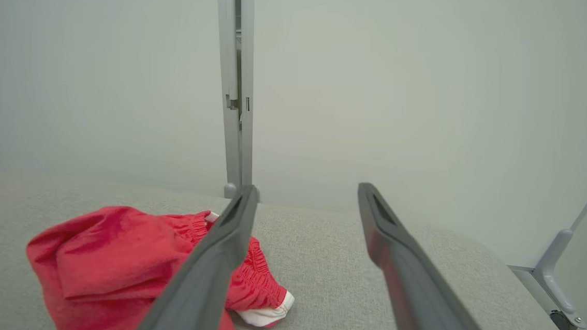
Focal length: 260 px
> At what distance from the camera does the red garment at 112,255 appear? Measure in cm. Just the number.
19.1
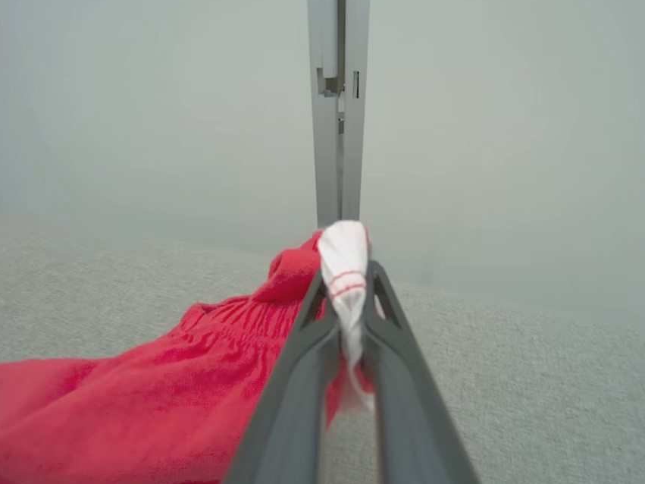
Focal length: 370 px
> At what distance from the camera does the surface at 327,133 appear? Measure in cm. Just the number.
57.6
